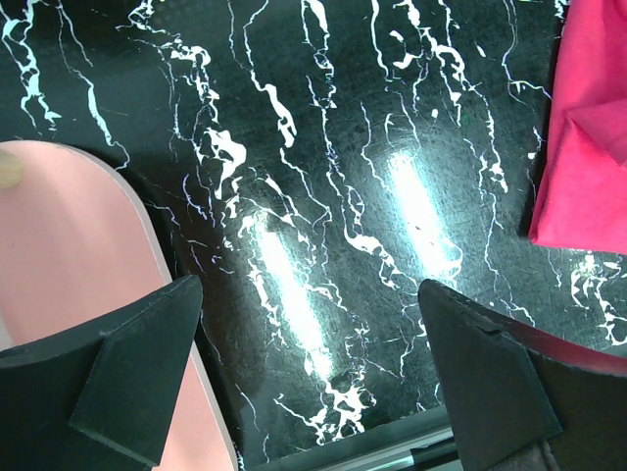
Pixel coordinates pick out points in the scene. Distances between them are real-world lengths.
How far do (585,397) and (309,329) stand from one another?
0.297 metres

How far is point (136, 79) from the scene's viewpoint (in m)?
0.308

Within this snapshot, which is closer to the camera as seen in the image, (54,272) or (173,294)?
(173,294)

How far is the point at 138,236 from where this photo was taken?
0.994 feet

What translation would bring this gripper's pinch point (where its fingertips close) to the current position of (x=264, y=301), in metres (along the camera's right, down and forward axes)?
(-0.044, 0.037, 0.194)

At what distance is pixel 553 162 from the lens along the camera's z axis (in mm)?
306

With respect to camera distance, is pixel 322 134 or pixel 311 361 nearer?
pixel 322 134

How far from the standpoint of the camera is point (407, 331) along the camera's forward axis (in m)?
0.348

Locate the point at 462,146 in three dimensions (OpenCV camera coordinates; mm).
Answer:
(124, -77, 318)

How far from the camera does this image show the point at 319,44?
30.4 centimetres

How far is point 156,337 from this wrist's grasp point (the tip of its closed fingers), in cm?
6.0

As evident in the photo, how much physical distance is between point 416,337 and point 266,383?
0.479 feet

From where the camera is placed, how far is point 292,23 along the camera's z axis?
30.1 cm

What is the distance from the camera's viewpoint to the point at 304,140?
0.317 meters

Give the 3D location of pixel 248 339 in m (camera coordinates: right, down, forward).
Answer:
(-0.061, 0.091, 0.350)

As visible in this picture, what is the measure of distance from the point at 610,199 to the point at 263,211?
11.16 inches

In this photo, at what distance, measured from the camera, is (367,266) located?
0.337 meters

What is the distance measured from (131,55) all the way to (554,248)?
1.291 feet

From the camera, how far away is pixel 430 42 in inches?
11.94

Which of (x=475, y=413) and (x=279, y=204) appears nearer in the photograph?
(x=475, y=413)

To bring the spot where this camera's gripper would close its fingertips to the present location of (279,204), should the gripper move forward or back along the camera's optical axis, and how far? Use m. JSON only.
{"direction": "forward", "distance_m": 0.178}

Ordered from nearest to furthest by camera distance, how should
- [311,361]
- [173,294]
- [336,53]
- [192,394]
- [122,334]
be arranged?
[122,334] < [173,294] < [336,53] < [192,394] < [311,361]

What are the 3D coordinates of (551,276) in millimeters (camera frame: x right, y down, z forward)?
(211, 33, 339)

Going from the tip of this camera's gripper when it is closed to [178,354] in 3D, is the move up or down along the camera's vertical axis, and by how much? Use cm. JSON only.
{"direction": "down", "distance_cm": 1.9}

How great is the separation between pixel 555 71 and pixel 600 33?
3.5 centimetres

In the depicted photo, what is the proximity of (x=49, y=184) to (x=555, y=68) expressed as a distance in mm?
414

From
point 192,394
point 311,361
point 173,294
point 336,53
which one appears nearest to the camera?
point 173,294
